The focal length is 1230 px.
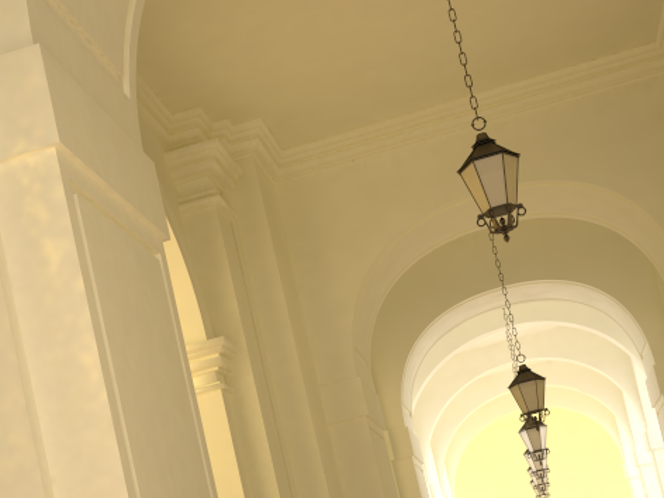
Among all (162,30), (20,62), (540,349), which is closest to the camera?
(20,62)

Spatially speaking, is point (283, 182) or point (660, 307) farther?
point (660, 307)

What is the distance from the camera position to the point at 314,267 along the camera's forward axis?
1377cm

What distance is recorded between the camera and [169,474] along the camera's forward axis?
5.38 metres

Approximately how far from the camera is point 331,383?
13406 mm

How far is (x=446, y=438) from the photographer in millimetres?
30328

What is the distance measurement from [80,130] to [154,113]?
21.8 feet

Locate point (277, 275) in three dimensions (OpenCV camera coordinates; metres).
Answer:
(-0.55, 0.27, 12.78)

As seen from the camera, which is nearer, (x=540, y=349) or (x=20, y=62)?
(x=20, y=62)

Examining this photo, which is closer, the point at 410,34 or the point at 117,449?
the point at 117,449

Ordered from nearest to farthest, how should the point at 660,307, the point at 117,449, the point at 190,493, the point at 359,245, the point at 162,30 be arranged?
1. the point at 117,449
2. the point at 190,493
3. the point at 162,30
4. the point at 359,245
5. the point at 660,307

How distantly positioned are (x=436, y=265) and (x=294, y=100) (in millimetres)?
5936

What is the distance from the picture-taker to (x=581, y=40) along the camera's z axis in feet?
42.8

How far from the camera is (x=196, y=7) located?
10695 millimetres

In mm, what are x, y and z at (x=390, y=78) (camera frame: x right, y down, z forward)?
(576, -1644, 12843)

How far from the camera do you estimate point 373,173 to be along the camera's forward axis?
13923 mm

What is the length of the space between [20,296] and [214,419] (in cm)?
646

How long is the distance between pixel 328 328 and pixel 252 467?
8.11 feet

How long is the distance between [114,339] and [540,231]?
13.4 metres

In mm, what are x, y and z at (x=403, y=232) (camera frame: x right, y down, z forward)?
(775, -158, 13805)

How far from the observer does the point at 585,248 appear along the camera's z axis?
17861mm

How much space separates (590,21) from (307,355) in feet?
14.1

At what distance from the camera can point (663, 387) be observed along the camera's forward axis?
1713 cm
